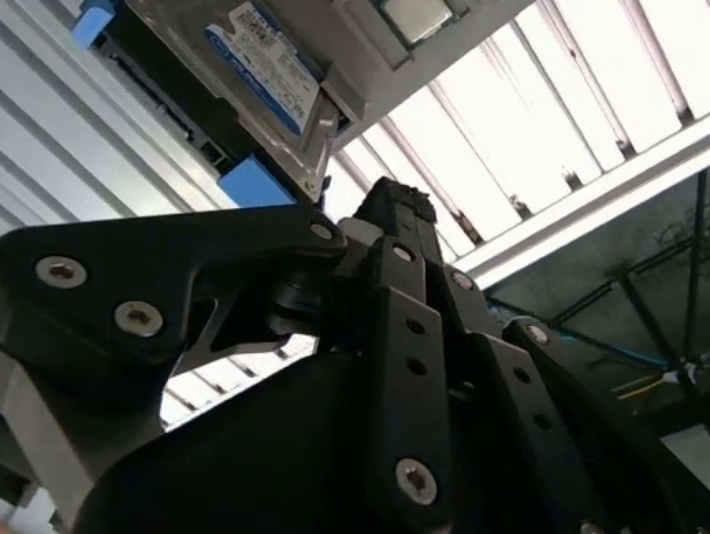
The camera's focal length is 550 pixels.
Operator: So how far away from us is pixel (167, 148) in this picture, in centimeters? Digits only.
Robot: 38.1
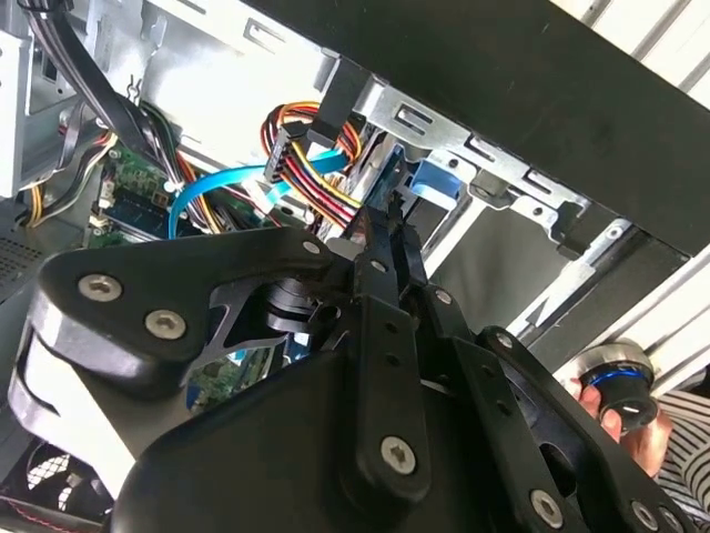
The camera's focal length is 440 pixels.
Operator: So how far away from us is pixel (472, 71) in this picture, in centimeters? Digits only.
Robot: 11.6
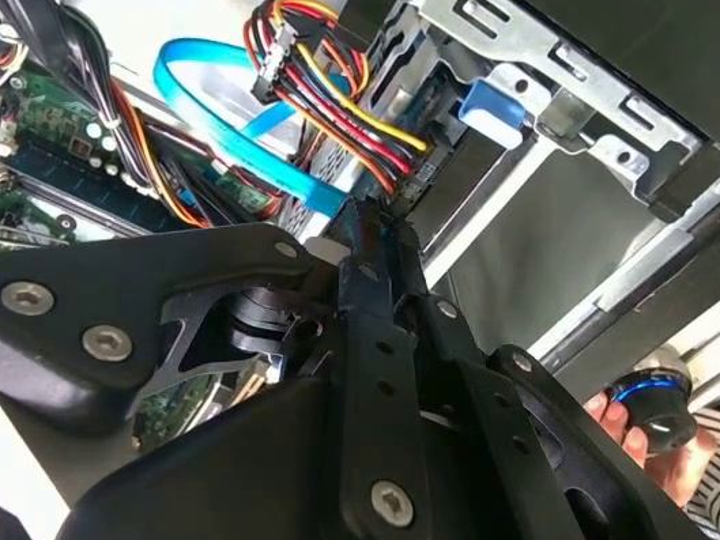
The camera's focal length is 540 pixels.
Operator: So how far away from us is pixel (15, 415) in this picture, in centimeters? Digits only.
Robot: 6.3
